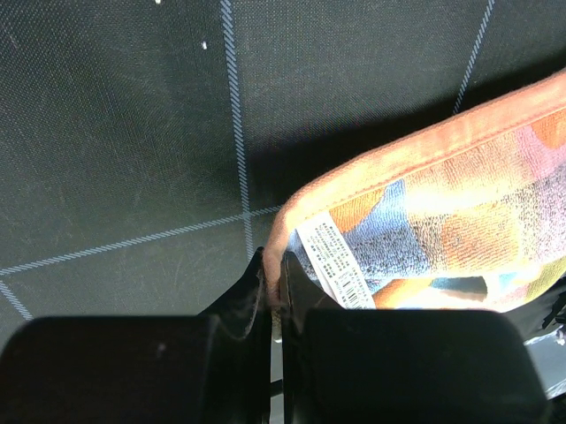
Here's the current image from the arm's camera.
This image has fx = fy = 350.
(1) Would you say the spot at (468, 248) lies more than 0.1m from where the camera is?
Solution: Yes
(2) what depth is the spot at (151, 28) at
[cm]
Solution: Estimated at 10.3cm.
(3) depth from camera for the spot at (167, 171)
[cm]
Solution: Looks like 13.3cm.
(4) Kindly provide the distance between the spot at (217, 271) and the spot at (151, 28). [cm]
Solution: Roughly 11.3cm in a straight line.
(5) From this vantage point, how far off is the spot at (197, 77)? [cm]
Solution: 11.5cm or so.
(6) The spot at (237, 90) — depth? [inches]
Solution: It's roughly 4.8in from the lens.
